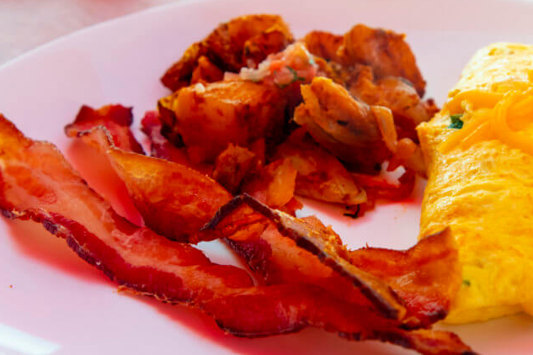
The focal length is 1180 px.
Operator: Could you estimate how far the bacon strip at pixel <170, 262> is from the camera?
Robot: roughly 34.5cm
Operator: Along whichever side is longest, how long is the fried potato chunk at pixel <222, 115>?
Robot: roughly 4.3cm
